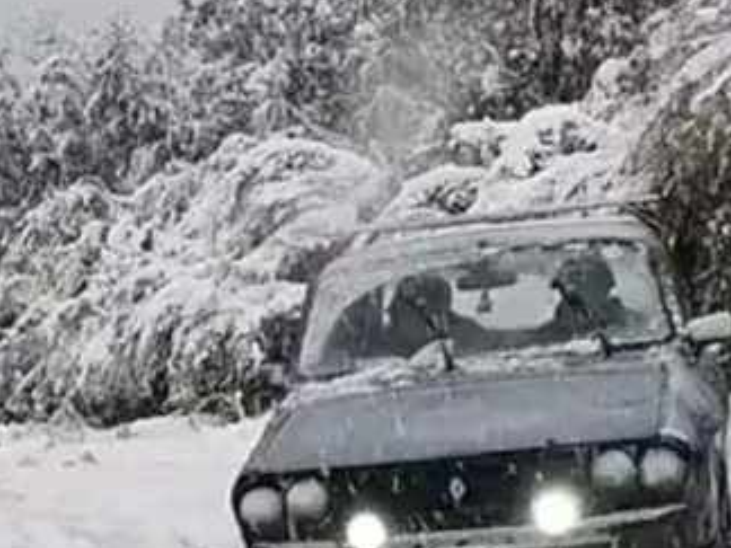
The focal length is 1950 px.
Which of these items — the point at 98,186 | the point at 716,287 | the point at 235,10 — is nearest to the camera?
the point at 716,287

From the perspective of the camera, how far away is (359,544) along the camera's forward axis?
6346 mm

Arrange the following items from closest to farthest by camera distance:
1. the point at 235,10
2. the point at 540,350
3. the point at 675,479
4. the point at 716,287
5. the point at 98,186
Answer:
the point at 675,479, the point at 540,350, the point at 716,287, the point at 98,186, the point at 235,10

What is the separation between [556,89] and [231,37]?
1088 cm

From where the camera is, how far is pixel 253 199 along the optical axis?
18.1m

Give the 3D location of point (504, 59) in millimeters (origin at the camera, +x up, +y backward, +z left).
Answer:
(2469, -22384, -1597)

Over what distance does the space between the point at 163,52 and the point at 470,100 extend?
36.5 ft

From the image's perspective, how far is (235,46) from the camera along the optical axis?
3182 centimetres

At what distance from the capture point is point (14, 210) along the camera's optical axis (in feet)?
111

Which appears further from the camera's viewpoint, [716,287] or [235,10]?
[235,10]

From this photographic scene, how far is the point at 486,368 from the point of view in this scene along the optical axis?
7329 mm

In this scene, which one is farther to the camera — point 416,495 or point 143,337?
point 143,337

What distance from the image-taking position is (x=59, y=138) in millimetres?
33443

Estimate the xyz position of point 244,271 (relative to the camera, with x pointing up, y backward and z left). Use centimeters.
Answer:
(2, -1763, 108)

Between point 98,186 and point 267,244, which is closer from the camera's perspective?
point 267,244

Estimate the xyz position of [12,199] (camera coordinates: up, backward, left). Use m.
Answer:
(1.32, -34.76, 6.23)

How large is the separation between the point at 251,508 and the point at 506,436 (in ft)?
2.87

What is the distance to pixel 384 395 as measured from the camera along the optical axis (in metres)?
7.19

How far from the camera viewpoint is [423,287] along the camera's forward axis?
7868mm

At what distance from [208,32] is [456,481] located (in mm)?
26504

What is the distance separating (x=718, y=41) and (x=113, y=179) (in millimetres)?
18634

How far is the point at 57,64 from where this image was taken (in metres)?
34.2

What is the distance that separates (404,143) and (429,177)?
189 inches
